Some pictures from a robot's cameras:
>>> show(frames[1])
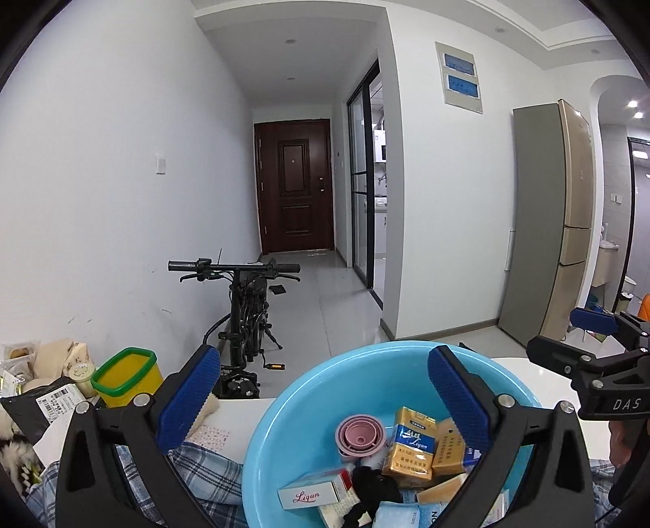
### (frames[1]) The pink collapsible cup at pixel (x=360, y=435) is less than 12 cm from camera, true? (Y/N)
N.

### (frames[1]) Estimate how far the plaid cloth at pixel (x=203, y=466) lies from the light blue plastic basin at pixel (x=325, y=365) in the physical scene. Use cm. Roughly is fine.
19 cm.

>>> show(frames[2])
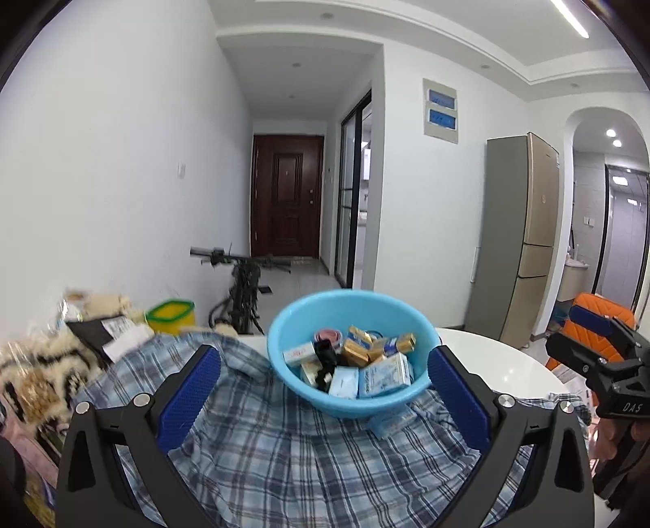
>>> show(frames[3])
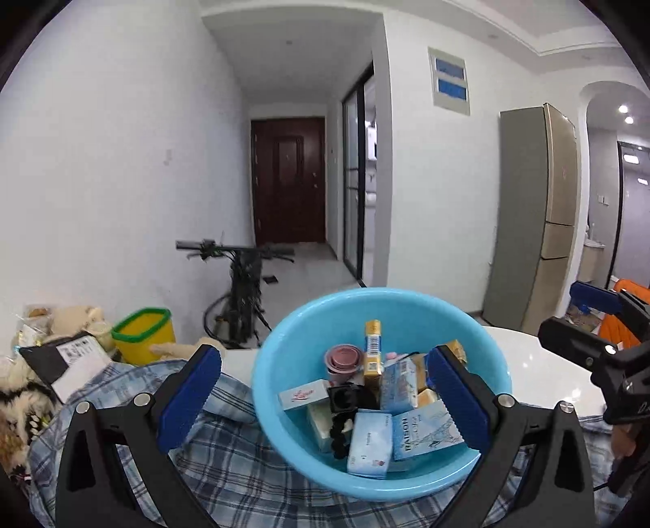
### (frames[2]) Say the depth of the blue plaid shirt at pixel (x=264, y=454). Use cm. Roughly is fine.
29 cm.

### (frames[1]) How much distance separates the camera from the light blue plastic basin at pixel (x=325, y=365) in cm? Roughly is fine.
27 cm.

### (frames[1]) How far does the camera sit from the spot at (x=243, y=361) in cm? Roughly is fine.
93 cm.

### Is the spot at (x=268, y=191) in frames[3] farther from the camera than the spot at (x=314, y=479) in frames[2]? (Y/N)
Y.

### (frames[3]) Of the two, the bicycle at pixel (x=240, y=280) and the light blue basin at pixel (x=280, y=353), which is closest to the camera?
The light blue basin.

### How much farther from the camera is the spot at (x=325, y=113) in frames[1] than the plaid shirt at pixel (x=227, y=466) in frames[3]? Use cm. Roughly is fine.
321 cm.

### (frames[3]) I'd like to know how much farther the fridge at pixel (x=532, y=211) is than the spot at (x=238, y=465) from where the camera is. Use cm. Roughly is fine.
101 cm.

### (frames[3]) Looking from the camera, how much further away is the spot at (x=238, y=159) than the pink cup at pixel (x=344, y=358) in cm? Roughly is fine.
242 cm.

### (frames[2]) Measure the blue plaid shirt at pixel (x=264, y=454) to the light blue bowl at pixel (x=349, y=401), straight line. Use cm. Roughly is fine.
15 cm.

